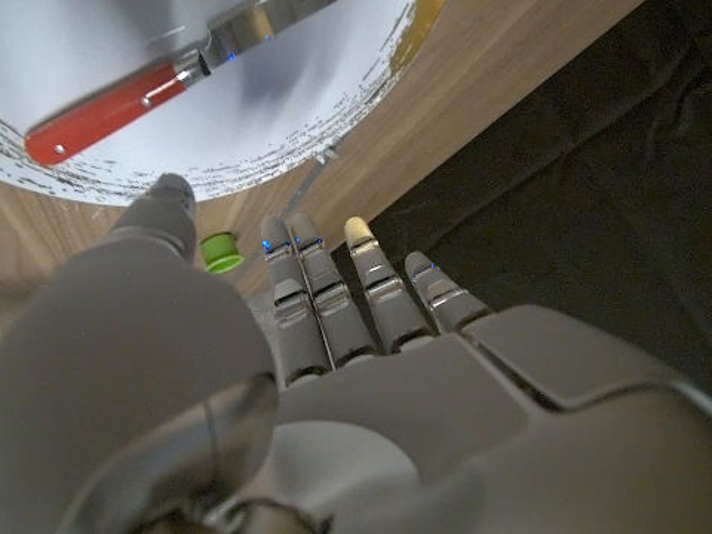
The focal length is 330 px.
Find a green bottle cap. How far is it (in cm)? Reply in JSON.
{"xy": [218, 254], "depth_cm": 40.4}
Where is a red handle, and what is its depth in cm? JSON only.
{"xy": [113, 120], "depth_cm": 17.2}
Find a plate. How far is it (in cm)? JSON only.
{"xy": [291, 110], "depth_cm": 23.7}
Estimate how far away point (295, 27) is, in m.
0.176
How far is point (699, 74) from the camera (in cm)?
29.1
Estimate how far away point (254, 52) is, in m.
0.180
